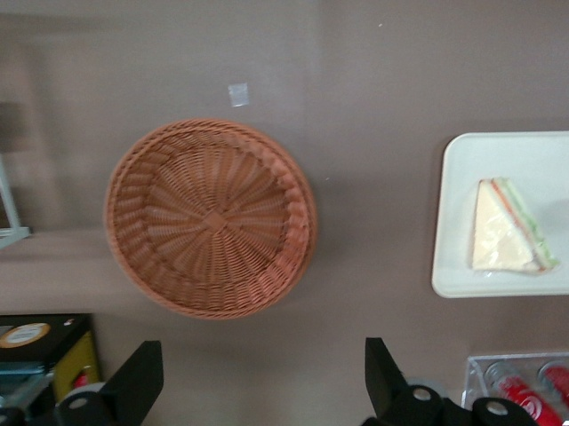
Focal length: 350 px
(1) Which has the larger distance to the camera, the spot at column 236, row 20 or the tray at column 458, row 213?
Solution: the tray at column 458, row 213
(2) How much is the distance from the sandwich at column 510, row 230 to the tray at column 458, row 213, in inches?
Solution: 3.6 in
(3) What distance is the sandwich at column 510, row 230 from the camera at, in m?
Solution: 0.545 m
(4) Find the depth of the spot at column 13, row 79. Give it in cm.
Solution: 48.3 cm
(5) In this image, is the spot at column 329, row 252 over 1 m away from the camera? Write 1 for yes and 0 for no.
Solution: 0
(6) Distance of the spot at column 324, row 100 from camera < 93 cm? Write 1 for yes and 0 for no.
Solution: 1
